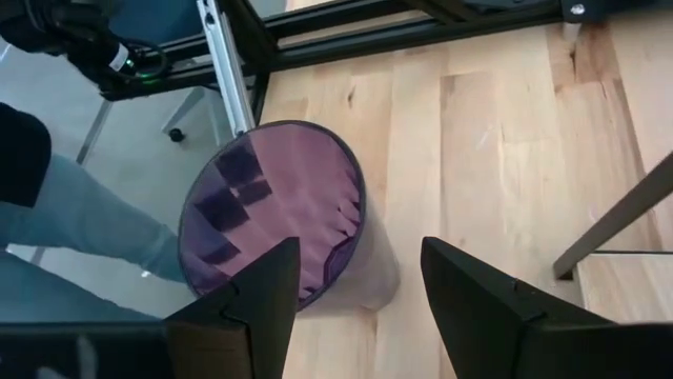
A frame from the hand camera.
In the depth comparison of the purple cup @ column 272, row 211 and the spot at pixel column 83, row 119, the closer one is the purple cup @ column 272, row 211.
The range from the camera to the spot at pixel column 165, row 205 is 5 ft.
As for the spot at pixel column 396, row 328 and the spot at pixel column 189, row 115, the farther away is the spot at pixel column 189, row 115.
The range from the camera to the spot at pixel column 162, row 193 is 5 ft.
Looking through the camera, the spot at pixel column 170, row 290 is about 4 ft away.
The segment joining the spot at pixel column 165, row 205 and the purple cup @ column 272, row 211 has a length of 5 ft.
